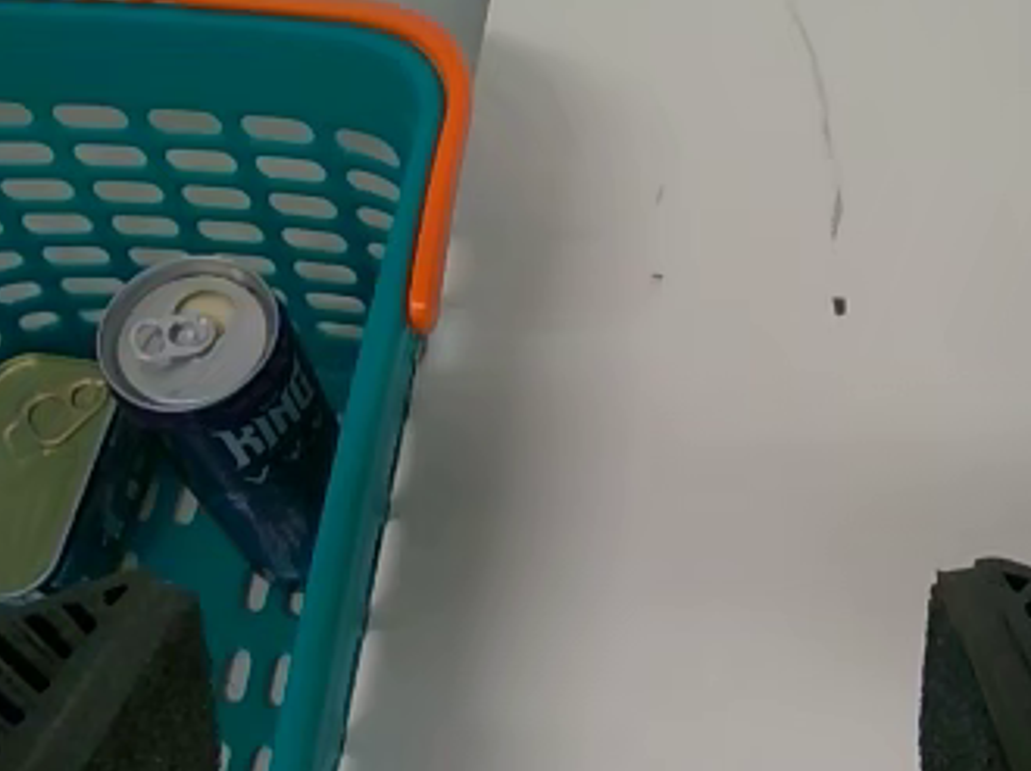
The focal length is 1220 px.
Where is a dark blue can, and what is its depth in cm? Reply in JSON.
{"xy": [201, 360], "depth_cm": 36.1}
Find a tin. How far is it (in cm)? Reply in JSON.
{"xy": [48, 469], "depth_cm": 45.3}
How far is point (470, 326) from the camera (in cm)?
38.2
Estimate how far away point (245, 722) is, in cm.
47.2
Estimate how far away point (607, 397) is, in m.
0.37
